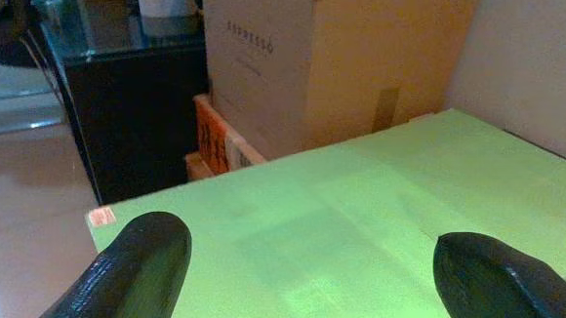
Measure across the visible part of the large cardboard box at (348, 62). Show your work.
Real size ≈ 44.4 cm
Edge pixels: (208, 62), (455, 62)
Apparent size = 455 − 208 = 247 px
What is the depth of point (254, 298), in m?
0.33
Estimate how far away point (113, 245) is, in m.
0.08
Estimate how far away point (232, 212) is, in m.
0.42
